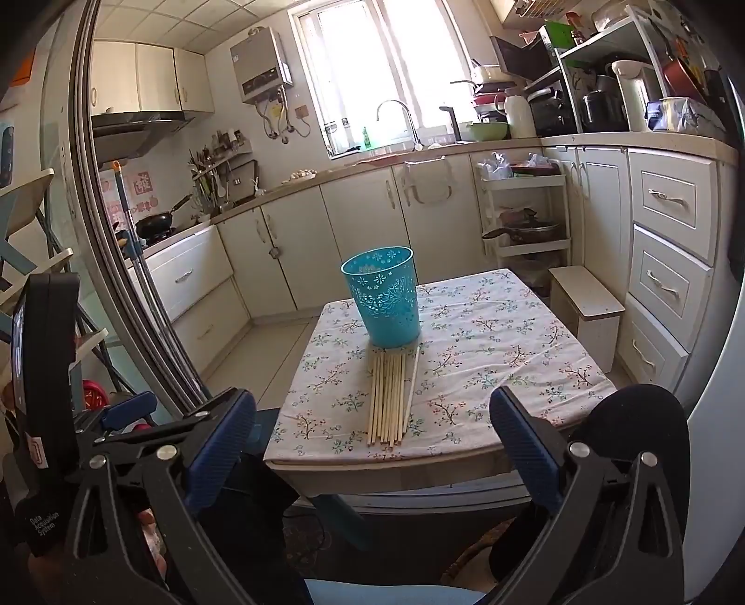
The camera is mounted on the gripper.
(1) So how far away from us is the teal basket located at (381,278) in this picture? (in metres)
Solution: ~0.450 metres.
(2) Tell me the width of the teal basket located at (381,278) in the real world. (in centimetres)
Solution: ~10.6 centimetres.
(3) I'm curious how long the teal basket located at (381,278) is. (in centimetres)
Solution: ~19.4 centimetres.
